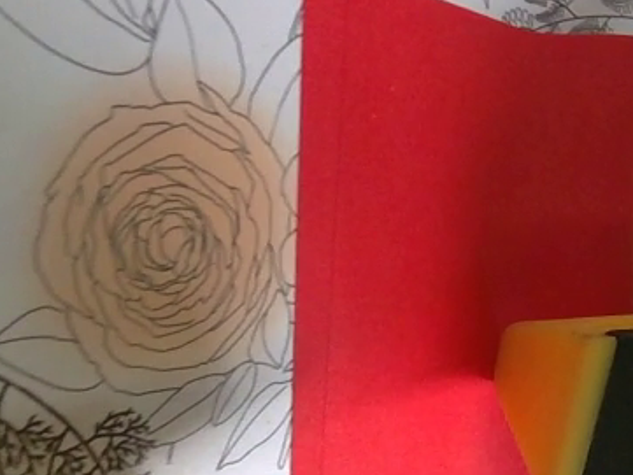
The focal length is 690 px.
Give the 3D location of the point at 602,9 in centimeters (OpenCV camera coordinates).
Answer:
(7.0, -5.6, 16.9)

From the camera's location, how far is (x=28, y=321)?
0.275 ft

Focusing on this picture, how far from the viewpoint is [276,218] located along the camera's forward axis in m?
0.11

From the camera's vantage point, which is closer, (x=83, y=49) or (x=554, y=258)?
(x=83, y=49)

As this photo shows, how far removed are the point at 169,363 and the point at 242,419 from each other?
1.7cm

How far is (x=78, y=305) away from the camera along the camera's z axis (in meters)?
0.09

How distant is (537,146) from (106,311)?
0.10 meters

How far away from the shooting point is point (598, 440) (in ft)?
0.36

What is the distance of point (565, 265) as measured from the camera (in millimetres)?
160

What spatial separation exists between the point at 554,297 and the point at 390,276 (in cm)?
5.3

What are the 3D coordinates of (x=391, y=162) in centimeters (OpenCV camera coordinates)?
(1.3, -1.3, 12.4)

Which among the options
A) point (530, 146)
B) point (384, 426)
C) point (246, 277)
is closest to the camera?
point (246, 277)

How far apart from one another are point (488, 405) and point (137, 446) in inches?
3.25

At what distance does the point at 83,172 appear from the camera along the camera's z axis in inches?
3.43

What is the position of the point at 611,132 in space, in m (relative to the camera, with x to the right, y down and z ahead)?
(0.072, -0.025, 0.167)

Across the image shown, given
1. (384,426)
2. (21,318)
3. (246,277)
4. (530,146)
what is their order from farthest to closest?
(530,146), (384,426), (246,277), (21,318)

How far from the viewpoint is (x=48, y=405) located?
0.09 meters

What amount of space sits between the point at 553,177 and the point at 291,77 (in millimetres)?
75

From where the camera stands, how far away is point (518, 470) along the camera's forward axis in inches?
6.24

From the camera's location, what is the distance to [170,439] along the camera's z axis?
0.323ft

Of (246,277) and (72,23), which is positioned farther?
(246,277)

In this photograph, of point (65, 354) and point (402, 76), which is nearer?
point (65, 354)
